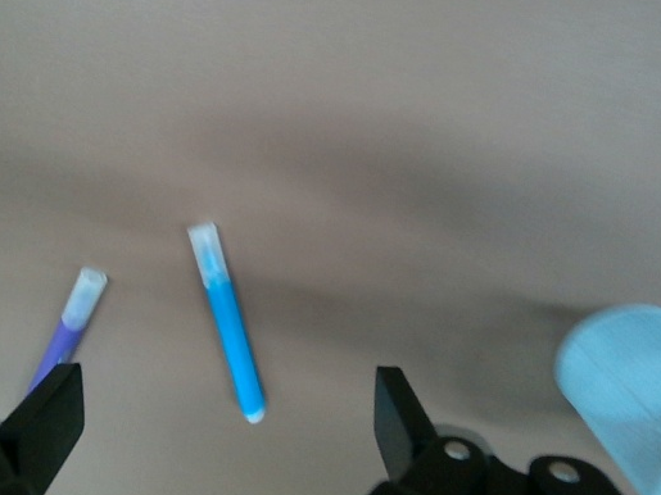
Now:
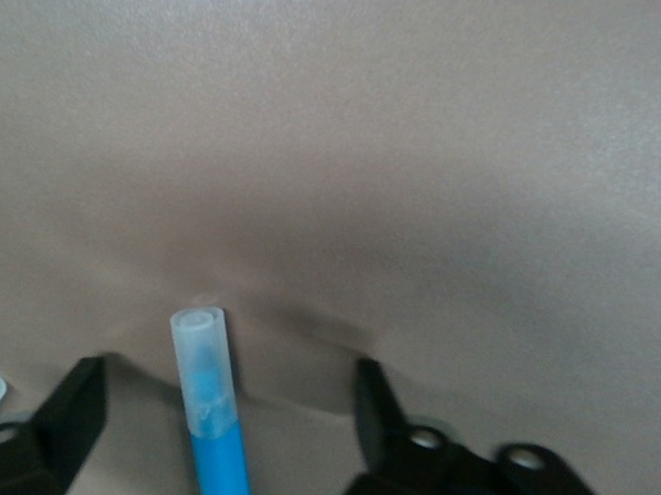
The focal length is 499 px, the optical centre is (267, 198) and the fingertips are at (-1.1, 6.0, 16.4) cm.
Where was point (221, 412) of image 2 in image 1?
[219, 275]
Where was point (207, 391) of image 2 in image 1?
[211, 266]
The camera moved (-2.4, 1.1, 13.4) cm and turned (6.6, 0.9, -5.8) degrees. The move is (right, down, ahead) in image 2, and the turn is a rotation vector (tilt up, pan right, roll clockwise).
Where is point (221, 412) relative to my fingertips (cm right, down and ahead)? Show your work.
In image 1: (219, 275)
Lens distortion: small
Without the rotation = (219, 275) rotated by (-6.6, -0.9, 5.8) degrees = (199, 329)
Disparity in y = 329 − 412 = -83 px
Pixels from centre = 329 − 198 = 131 px
Depth = (focal length × move down − pixels from centre × move ahead) ÷ disparity = (499 × 1.1 − 131 × 13.4) ÷ (-83) = (548.9 − 1755.4) ÷ (-83) = -1206.5 ÷ (-83) = 14.5 cm
Right of the camera = (x − centre x) × depth ÷ focal length = (221 − 267) × 14.5 ÷ 499 = -1.3 cm
Down from the camera = (y − centre y) × depth ÷ focal length = (412 − 198) × 14.5 ÷ 499 = 6.2 cm
From the fingertips = (right, down, depth) − fingertips = (-1.3, 6.2, 14.5) − (-1.1, 6.0, 16.4) = (-0.2, 0.2, -1.9) cm
Would the fingertips close on that exact spot? yes
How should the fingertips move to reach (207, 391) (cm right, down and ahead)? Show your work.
In image 1: (211, 266)
Lens distortion: small
Without the rotation = (211, 266) rotated by (-6.6, -0.9, 5.8) degrees = (192, 319)
Disparity in y = 319 − 391 = -72 px
Pixels from centre = 319 − 198 = 121 px
Depth = (focal length × move down − pixels from centre × move ahead) ÷ disparity = (499 × 1.1 − 121 × 13.4) ÷ (-72) = (548.9 − 1621.4) ÷ (-72) = -1072.5 ÷ (-72) = 14.9 cm
Right of the camera = (x − centre x) × depth ÷ focal length = (207 − 267) × 14.9 ÷ 499 = -1.8 cm
Down from the camera = (y − centre y) × depth ÷ focal length = (391 − 198) × 14.9 ÷ 499 = 5.8 cm
From the fingertips = (right, down, depth) − fingertips = (-1.8, 5.8, 14.9) − (-1.1, 6.0, 16.4) = (-0.7, -0.2, -1.5) cm
Would the fingertips close on that exact spot? yes
